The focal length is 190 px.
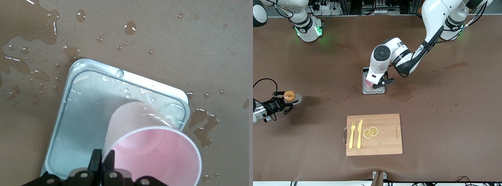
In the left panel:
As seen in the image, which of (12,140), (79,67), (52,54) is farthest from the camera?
(12,140)

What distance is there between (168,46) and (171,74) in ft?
0.117

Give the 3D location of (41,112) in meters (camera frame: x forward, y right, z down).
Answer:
(0.246, -0.108, 0.026)

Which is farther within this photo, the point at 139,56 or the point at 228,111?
the point at 228,111

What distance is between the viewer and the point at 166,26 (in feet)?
0.754

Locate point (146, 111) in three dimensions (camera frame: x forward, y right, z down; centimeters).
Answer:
(18.8, 2.2, 1.8)

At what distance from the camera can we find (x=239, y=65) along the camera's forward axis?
25.3 cm

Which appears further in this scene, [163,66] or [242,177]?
[242,177]

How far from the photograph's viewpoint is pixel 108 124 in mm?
207

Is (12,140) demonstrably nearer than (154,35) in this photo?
No

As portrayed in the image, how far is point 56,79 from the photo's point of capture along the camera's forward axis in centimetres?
23.5

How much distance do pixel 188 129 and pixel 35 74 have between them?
0.709 feet

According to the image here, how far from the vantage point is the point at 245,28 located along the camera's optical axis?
0.786 feet

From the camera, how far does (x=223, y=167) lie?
29.9 cm

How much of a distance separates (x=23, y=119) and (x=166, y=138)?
183 mm

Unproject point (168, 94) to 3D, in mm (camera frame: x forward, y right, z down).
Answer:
(218, 49, 2)

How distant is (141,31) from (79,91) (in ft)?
0.337

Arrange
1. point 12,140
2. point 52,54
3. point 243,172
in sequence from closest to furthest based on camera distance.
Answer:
point 52,54 → point 12,140 → point 243,172

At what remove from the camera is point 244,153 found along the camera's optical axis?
0.969 feet

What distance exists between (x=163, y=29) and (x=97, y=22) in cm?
7.8

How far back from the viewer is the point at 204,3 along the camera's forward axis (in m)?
0.226

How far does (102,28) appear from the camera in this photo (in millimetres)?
223

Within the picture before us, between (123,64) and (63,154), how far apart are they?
13.0 cm
